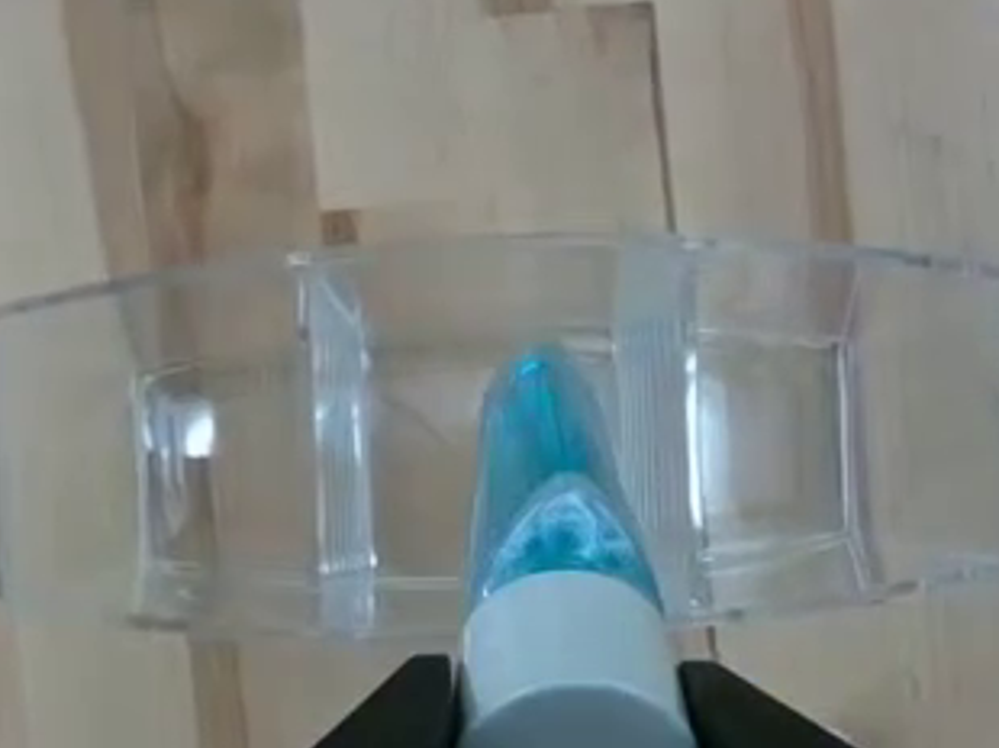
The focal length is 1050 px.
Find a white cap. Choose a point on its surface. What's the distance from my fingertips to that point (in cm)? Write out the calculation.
Where the fingertips would meet: at (563, 701), depth ~ 11.0 cm
White cap: at (575, 746), depth ~ 9.2 cm
Forward = object depth - fingertip depth = 9.2 - 11.0 = -1.8 cm
Right of the fingertips ~ -0.1 cm
Down from the fingertips ~ 0.1 cm
Distance = sqrt(forward**2 + right**2 + down**2) = sqrt((-1.8)**2 + (-0.1)**2 + 0.1**2) = 1.8 cm
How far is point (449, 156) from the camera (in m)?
0.258
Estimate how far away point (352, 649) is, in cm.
26.2
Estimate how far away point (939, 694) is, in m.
0.261
